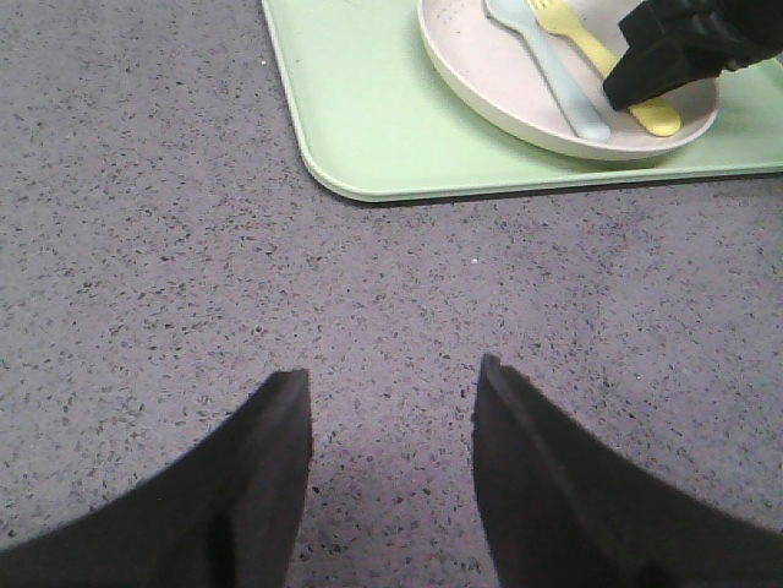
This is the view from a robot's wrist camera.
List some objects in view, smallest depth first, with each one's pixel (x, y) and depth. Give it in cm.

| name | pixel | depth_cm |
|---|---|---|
| green tray | [373, 120] | 34.2 |
| yellow fork | [656, 115] | 37.2 |
| light blue utensil | [516, 22] | 41.1 |

